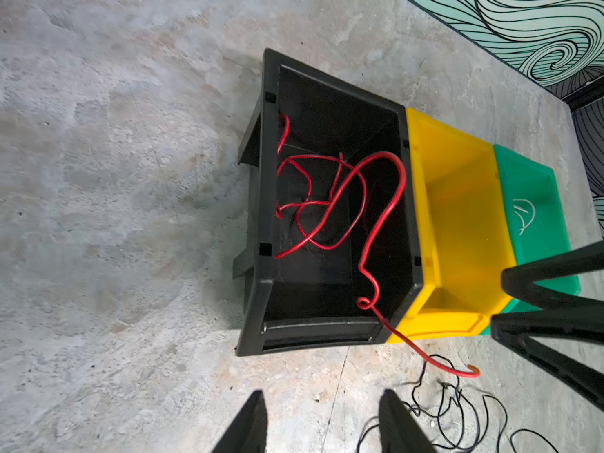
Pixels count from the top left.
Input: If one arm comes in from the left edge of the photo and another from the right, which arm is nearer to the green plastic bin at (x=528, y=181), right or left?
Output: right
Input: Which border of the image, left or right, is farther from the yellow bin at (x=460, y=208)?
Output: left
